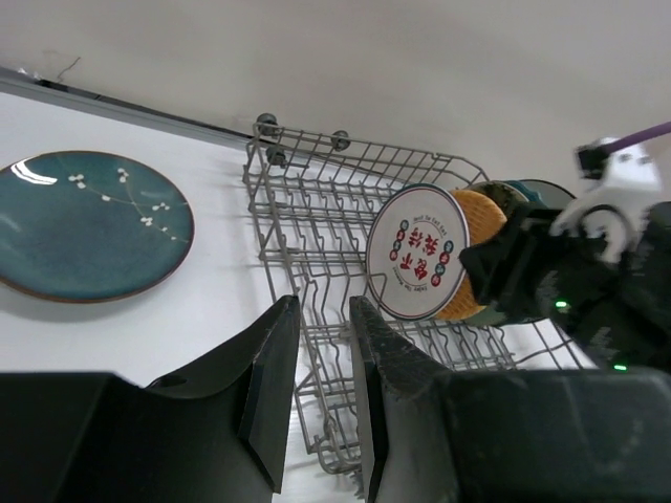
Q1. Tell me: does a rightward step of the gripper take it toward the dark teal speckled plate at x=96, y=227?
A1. no

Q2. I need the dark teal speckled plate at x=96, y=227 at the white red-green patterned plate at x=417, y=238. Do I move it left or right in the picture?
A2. right

